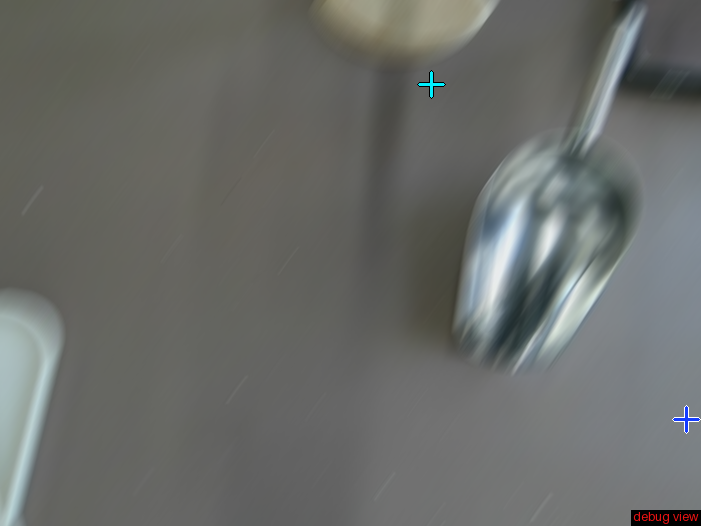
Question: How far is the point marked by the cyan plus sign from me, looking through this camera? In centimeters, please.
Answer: 38.8 cm

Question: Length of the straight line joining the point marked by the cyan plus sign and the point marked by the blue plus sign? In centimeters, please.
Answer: 29.5 cm

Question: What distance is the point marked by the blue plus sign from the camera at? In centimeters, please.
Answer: 33.6 cm

